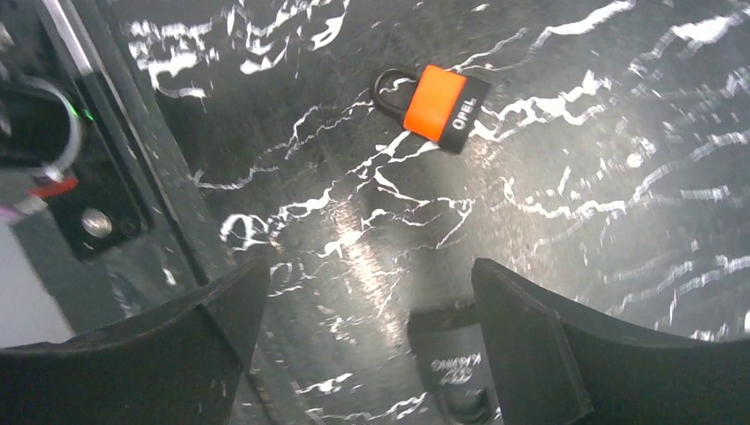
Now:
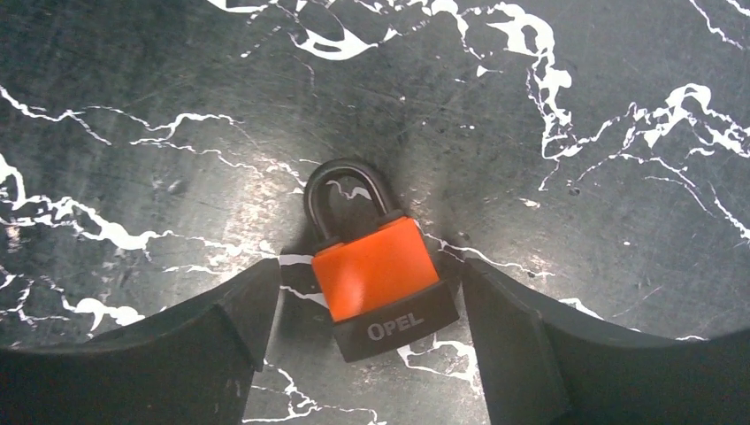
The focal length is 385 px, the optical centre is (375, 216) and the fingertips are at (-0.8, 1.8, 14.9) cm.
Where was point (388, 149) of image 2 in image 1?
[392, 50]
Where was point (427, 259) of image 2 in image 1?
[452, 73]
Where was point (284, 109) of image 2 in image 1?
[333, 79]
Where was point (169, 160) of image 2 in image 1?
[307, 151]
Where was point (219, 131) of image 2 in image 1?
[315, 117]
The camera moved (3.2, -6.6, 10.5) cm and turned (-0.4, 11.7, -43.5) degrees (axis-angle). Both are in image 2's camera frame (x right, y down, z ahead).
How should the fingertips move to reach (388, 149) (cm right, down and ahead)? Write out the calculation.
In image 1: (392, 50)
Lens distortion: small
With the camera's turn undone = (392, 50) rotated by (0.4, -11.7, 43.5) degrees = (430, 79)
Parallax in y = 79 - 149 = -70 px
Pixels from centre = 79 - 216 = -137 px
Depth = (focal length * move down - pixels from centre * move ahead) / parallax = (385 * (-6.6) - (-137) * 10.5) / (-70) = (-2541 - (-1438.5)) / (-70) = -1102.5 / (-70) = 15.8 cm
Right of the camera = (x - centre x) * depth / focal length = (388 - 375) * 15.8 / 385 = 0.5 cm
Down from the camera = (y - centre y) * depth / focal length = (149 - 216) * 15.8 / 385 = -2.7 cm
From the fingertips = (right, down, depth) - fingertips = (0.5, -2.7, 15.8) - (-0.8, 1.8, 14.9) = (1.3, -4.5, 0.9) cm
Between the fingers? no
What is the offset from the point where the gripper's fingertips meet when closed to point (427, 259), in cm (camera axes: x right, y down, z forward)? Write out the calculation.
In image 1: (452, 73)
Lens distortion: small
With the camera's turn undone = (452, 73) rotated by (0.4, -11.7, 43.5) degrees = (454, 137)
Parallax in y = 137 - 259 = -122 px
Pixels from centre = 137 - 216 = -79 px
Depth = (focal length * move down - pixels from centre * move ahead) / parallax = (385 * (-6.6) - (-79) * 10.5) / (-122) = (-2541 - (-829.5)) / (-122) = -1711.5 / (-122) = 14.0 cm
Right of the camera = (x - centre x) * depth / focal length = (427 - 375) * 14.0 / 385 = 1.9 cm
Down from the camera = (y - centre y) * depth / focal length = (259 - 216) * 14.0 / 385 = 1.6 cm
From the fingertips = (right, down, depth) - fingertips = (1.9, 1.6, 14.0) - (-0.8, 1.8, 14.9) = (2.7, -0.2, -0.9) cm
Between the fingers? maybe
